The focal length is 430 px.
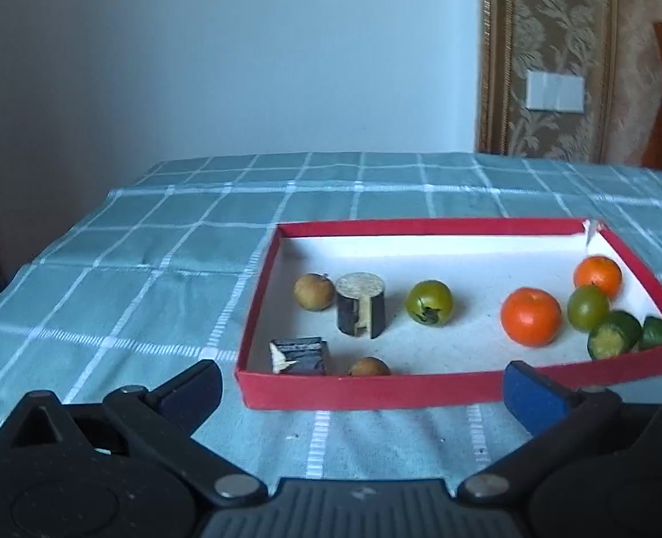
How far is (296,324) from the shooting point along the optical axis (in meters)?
0.31

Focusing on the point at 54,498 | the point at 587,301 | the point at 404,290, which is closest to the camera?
the point at 54,498

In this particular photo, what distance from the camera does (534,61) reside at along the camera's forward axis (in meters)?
0.80

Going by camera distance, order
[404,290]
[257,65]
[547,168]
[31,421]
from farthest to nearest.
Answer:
1. [257,65]
2. [547,168]
3. [404,290]
4. [31,421]

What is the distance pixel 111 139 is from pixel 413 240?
0.76 m

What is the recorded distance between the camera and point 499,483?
0.06 metres

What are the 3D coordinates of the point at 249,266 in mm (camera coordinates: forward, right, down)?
(399, -77, -3)

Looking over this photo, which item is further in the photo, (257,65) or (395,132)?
(395,132)

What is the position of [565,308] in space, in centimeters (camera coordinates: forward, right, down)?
(31.1, 19.1, 3.3)

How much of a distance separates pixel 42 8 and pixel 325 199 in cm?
80.2

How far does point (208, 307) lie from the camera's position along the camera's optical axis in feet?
1.13

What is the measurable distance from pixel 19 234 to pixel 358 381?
103.8 centimetres

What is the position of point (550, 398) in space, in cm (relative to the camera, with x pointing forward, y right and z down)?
(9.7, 5.7, 3.4)

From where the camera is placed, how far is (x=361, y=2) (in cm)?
76.4

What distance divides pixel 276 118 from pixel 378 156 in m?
0.31

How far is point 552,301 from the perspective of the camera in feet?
0.89

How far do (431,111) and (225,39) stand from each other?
48.2cm

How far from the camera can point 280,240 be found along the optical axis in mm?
386

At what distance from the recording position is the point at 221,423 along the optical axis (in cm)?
24.1

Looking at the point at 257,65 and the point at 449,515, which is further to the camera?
the point at 257,65

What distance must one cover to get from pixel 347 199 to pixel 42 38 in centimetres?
79.5

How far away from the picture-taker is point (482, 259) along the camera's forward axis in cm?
37.9
